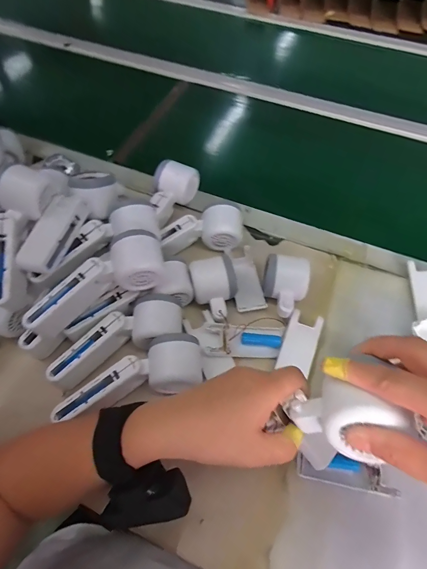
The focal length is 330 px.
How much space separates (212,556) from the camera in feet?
1.031

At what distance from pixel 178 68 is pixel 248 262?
2119mm

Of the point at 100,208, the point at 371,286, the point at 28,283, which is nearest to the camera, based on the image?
the point at 28,283

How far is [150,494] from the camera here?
0.257 meters

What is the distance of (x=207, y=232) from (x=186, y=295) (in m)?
0.099

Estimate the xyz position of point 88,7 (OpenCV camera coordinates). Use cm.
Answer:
(-58.0, -128.3, 151.7)

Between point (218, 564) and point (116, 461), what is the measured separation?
16.1 cm

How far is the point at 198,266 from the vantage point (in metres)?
0.408

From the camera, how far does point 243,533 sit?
0.321 meters

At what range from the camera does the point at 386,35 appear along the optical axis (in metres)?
0.814

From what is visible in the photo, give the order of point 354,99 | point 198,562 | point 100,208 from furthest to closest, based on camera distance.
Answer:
point 354,99 > point 100,208 > point 198,562

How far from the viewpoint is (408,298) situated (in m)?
0.432

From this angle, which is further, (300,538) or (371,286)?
(371,286)

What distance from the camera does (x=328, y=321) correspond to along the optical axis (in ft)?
1.383

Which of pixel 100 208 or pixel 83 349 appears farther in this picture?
pixel 100 208

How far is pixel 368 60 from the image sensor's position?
4.392 feet

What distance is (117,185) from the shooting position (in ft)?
1.412

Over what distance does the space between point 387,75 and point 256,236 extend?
1358mm

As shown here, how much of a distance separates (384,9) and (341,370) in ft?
3.297

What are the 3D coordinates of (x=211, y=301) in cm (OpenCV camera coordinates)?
(-0.2, 2.1, 41.5)

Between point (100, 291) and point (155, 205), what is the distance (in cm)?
15.2

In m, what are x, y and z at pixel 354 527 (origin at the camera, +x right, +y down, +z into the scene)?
(0.140, 0.241, 0.324)

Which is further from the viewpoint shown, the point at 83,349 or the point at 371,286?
the point at 371,286
